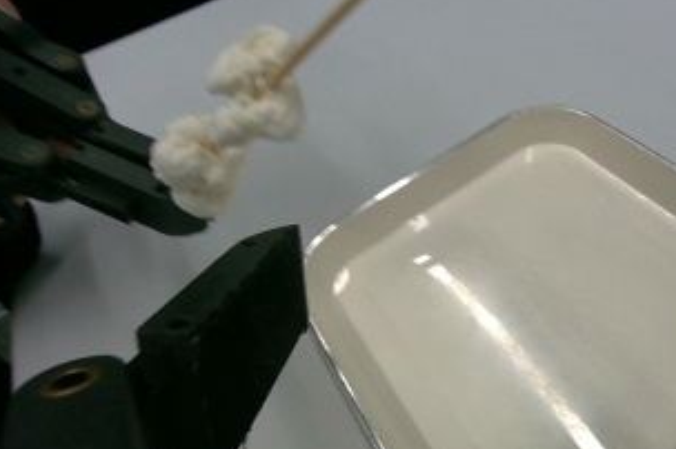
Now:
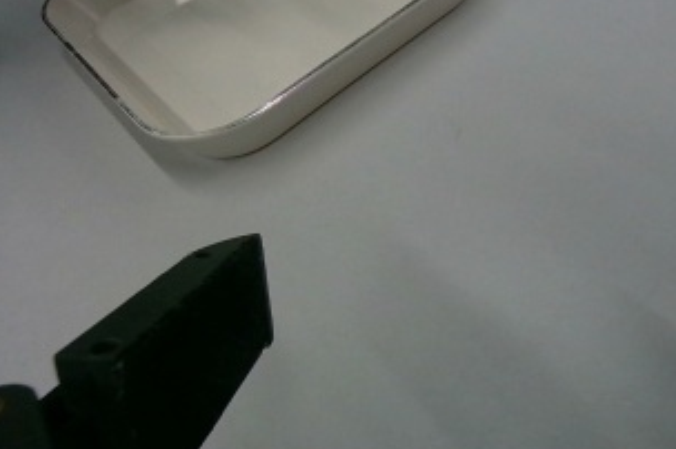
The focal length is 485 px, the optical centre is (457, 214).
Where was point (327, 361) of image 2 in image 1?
out of view
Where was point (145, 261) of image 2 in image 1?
out of view
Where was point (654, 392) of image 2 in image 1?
out of view
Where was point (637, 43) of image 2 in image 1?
out of view
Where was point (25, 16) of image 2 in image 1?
hidden
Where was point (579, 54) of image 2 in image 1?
out of view
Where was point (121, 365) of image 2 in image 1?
on the gripper
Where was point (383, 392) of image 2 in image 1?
out of view
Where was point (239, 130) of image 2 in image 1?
out of view
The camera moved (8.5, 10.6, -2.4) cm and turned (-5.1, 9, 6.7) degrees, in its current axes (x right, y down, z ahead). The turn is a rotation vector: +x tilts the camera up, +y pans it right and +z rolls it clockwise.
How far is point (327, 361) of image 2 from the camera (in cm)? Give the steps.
In image 1: out of view, so can't triangulate
Depth ~ 12.2 cm
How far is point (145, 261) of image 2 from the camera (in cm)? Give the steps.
In image 1: out of view, so can't triangulate
Depth ~ 14.6 cm
